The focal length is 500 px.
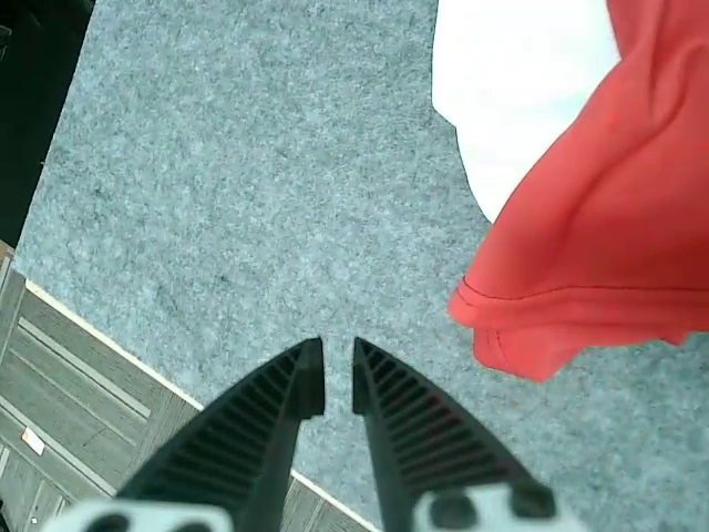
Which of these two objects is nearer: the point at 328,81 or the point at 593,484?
the point at 593,484

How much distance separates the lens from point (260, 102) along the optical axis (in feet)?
0.929

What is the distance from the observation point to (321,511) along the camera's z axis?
0.935m

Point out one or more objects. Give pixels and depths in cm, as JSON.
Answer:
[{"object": "white shirt", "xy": [515, 89], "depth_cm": 18.7}]

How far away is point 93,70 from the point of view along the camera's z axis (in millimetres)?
321

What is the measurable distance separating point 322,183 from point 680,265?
17.0cm

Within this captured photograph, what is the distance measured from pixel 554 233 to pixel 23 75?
751 millimetres

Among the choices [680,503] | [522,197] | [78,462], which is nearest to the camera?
[522,197]

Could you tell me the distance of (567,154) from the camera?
0.161 m

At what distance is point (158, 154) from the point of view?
0.308 metres

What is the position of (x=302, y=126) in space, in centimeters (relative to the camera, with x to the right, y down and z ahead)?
(-2.7, -7.7, 27.5)

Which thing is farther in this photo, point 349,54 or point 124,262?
point 124,262

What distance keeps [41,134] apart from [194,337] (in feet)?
1.724

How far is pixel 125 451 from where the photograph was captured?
1.078 m

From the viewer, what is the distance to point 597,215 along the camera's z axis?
0.175 meters

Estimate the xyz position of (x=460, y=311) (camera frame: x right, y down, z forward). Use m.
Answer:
(0.048, 0.020, 0.223)

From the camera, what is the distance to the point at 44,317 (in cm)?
113.1

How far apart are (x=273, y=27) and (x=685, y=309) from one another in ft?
0.793
